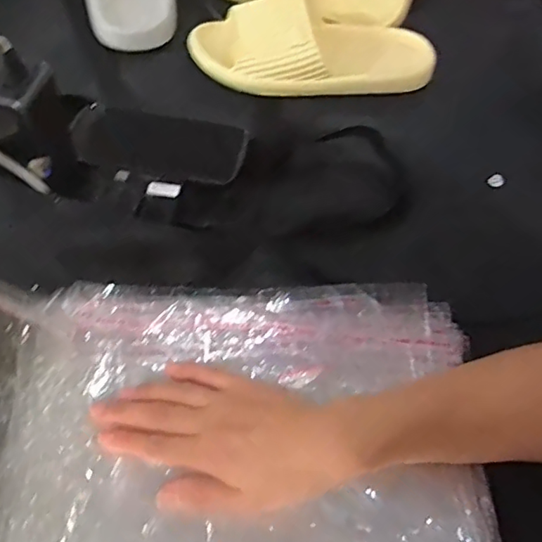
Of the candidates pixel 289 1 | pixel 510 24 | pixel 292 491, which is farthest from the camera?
pixel 510 24

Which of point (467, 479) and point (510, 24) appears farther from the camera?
point (510, 24)

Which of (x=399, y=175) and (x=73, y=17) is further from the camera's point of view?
(x=73, y=17)

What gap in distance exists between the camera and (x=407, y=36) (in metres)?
0.603

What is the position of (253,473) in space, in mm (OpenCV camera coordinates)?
(-11, 124, 333)

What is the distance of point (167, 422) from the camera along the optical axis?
0.355 m

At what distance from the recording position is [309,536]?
344 mm

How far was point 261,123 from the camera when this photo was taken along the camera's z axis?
527mm

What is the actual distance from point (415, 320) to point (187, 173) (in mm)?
225

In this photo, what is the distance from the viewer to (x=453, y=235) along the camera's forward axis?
54.2 cm

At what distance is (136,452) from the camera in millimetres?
352

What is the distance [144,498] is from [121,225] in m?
0.195

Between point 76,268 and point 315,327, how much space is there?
7.35 inches

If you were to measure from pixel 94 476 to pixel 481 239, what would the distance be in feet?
1.308

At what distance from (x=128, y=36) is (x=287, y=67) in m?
0.179

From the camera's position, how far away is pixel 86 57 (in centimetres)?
58.0

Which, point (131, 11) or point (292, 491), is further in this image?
point (131, 11)

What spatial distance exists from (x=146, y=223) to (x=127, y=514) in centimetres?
20.4

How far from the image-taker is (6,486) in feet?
1.070

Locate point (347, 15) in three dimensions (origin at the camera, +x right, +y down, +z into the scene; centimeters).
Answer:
(8.8, -29.8, 64.6)

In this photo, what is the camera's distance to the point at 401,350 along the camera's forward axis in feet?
1.351

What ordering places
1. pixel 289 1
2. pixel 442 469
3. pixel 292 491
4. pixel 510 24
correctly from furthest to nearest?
1. pixel 510 24
2. pixel 289 1
3. pixel 442 469
4. pixel 292 491

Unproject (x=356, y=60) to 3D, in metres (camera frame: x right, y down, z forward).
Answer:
(0.092, -0.231, 0.609)
